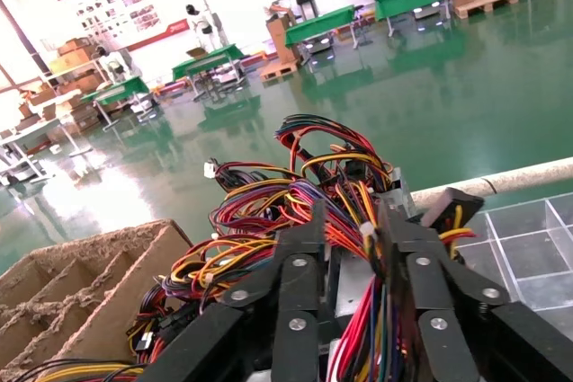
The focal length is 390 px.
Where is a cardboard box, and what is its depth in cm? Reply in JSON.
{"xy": [80, 56], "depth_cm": 655.1}
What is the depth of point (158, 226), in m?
0.50
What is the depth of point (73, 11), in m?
6.31
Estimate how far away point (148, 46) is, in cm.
678.4
